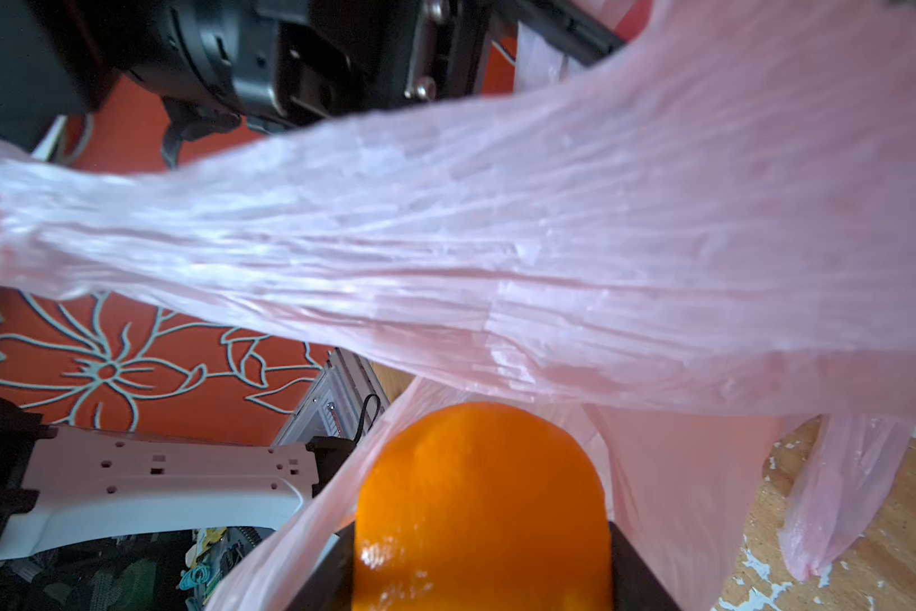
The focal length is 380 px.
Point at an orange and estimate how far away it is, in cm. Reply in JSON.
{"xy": [484, 591], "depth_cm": 6.8}
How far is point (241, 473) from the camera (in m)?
0.325
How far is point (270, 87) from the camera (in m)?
0.097
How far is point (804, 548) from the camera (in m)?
0.247
